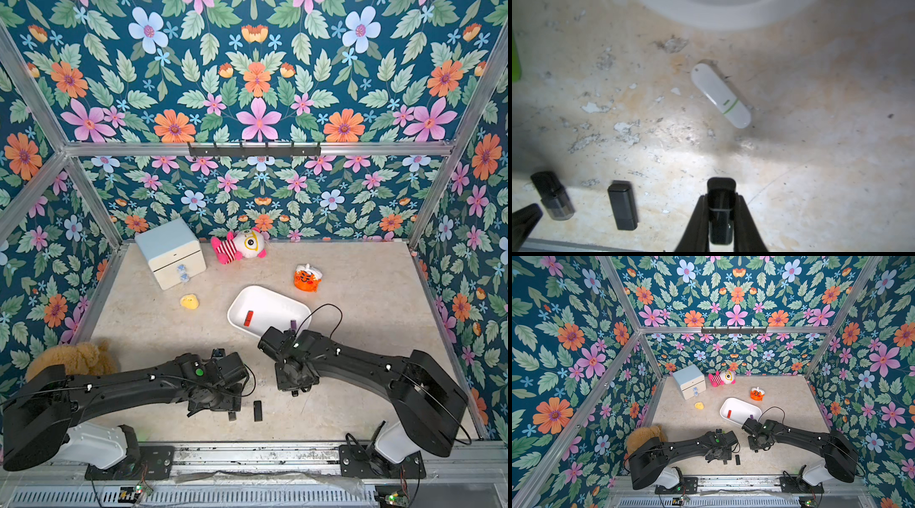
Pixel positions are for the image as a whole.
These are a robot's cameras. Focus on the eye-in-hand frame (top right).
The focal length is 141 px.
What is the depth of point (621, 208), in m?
0.146
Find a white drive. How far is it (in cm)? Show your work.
Location: (720, 96)
Edges: (694, 66), (747, 126)
Size in pixels = √((747 − 694)² + (126 − 66)²) = 80 px
Physical size ≈ 6.3 cm
Distance from the camera = focal length × physical size / size in pixels = 141 × 6.3 / 80 = 11.1 cm
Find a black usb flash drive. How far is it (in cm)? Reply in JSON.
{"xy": [720, 218], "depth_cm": 7.1}
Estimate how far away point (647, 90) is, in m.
0.116
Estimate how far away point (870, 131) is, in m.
0.125
